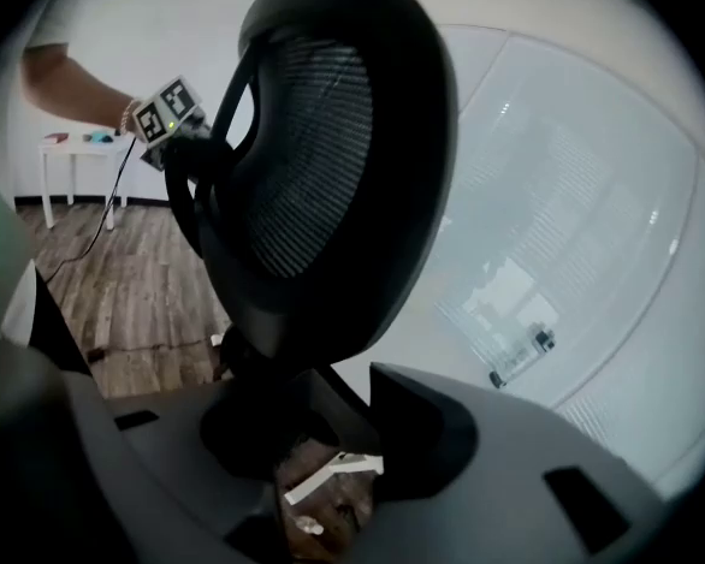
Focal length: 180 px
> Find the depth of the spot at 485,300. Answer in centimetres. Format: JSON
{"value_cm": 57.6}
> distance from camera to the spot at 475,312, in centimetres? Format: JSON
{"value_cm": 59.9}
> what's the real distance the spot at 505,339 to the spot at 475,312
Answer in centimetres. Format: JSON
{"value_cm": 15.3}
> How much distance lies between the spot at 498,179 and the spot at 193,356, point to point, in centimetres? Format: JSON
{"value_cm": 173.6}
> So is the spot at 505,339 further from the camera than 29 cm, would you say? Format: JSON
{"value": true}
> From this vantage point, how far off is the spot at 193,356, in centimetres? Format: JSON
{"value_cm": 84.1}
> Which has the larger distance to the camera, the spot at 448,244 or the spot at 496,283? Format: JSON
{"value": "spot at 448,244"}
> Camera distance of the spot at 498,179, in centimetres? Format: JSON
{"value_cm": 50.0}
